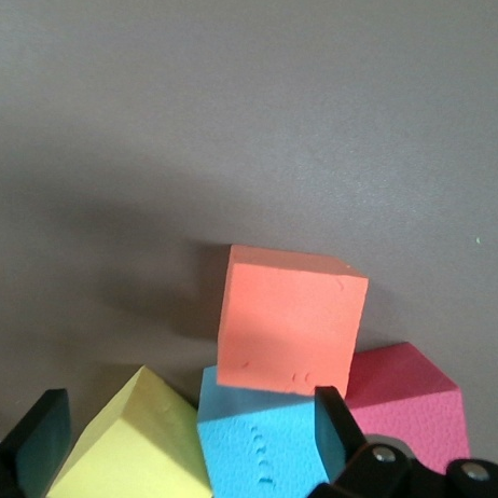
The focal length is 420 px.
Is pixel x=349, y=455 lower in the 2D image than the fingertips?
yes
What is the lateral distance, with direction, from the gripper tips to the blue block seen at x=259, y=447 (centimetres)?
right 3.0 centimetres
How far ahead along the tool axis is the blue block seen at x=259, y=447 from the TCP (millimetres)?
approximately 28 millimetres
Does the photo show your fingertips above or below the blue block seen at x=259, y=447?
above
